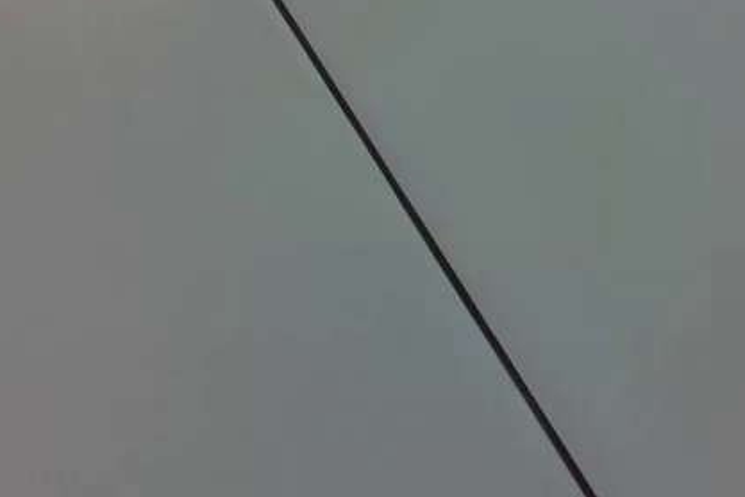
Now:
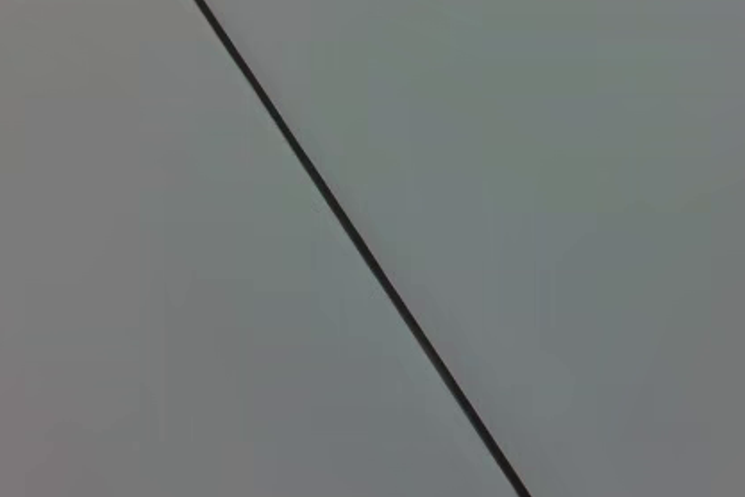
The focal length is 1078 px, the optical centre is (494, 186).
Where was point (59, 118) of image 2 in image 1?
[185, 168]
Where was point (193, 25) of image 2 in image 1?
[309, 82]
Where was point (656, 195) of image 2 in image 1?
out of view
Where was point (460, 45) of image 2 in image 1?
[558, 104]
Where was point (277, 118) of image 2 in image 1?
[386, 171]
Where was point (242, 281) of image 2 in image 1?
[351, 325]
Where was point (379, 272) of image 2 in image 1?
[480, 320]
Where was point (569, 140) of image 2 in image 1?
[663, 196]
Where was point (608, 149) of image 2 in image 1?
[701, 206]
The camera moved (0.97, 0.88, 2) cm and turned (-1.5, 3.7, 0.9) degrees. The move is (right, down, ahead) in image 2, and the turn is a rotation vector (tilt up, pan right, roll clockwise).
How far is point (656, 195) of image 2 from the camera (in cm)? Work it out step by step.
In image 1: out of view, so can't triangulate
Depth by eye ≈ 36.2 cm
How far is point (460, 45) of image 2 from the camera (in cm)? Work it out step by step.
In image 1: (558, 104)
Lens distortion: small
Corrected for the turn = (558, 104) rotated by (1.5, -3.7, -0.9) degrees = (487, 75)
Shift in y = 75 - 45 = 30 px
Pixels from centre = 75 - 186 = -111 px
Depth = (focal length × move down - pixels from centre × move ahead) / shift = (1078 × 0.88 - (-111) × 2) / 30 = (948.64 - (-222)) / 30 = 1170.64 / 30 = 39.0 cm
